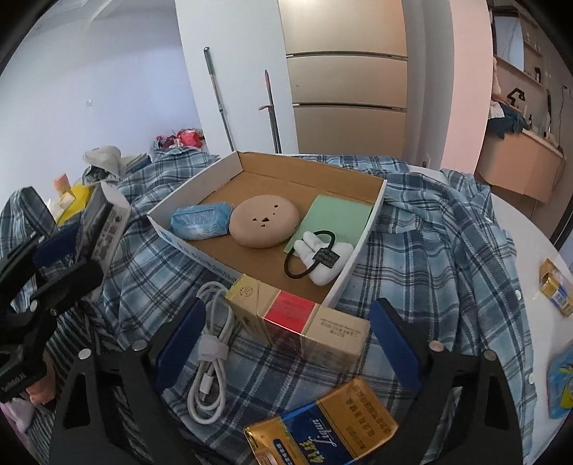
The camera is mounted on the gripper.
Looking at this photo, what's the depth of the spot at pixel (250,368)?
14.7 centimeters
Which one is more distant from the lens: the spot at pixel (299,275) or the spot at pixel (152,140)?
the spot at pixel (152,140)
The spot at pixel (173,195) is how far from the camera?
26.5 centimeters
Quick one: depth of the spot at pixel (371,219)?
18.9 centimeters
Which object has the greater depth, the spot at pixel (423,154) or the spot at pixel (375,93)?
the spot at pixel (423,154)
